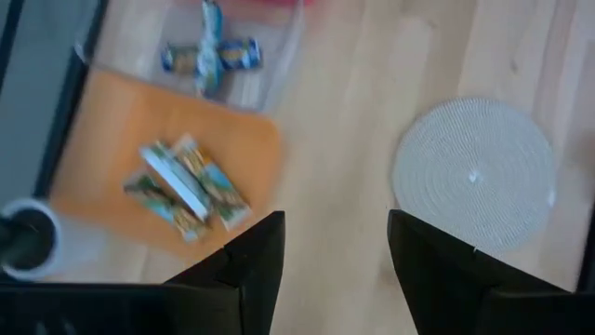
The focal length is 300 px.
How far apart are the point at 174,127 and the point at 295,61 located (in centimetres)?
19.8

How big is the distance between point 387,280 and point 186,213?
0.278m

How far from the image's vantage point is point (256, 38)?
0.433m

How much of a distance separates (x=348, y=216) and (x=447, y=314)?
0.350m

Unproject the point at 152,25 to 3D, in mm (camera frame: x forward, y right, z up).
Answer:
(450, -224, 217)

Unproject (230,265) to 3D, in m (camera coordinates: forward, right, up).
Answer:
(0.065, -0.015, -0.021)

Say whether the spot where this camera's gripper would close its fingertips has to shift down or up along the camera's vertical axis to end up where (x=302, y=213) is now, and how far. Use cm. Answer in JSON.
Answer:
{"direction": "down", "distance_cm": 4.1}

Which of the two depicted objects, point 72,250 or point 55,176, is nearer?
point 72,250

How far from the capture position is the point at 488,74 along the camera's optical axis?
1.340ft

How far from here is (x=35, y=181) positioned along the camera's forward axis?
43.2 centimetres

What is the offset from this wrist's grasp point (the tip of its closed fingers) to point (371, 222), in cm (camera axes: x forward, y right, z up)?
(29.4, 8.5, -5.2)

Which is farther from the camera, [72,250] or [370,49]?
[370,49]

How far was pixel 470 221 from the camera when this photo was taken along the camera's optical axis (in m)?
0.390

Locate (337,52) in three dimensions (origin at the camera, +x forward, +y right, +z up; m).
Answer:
(0.435, 0.053, 0.170)

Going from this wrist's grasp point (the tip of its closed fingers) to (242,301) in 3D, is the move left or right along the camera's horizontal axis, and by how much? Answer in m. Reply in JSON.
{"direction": "left", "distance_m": 0.022}

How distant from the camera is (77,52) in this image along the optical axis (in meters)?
0.448

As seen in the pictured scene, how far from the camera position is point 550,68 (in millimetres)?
403

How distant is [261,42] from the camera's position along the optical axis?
43.3 cm

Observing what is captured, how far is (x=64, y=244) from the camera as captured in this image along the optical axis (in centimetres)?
35.6

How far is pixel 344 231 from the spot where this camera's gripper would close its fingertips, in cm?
30.8

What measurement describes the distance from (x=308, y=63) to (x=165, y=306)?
17.18 inches

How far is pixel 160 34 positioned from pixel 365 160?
14.02 inches

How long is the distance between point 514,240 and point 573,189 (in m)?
0.104

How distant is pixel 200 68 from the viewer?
0.402 m

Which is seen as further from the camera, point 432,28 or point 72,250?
point 432,28
